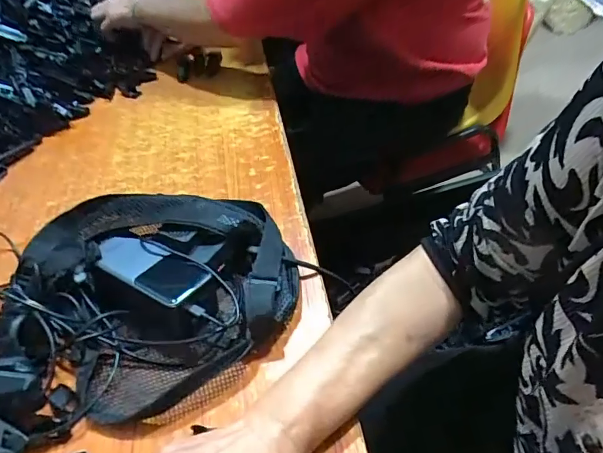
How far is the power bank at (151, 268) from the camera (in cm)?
41.8
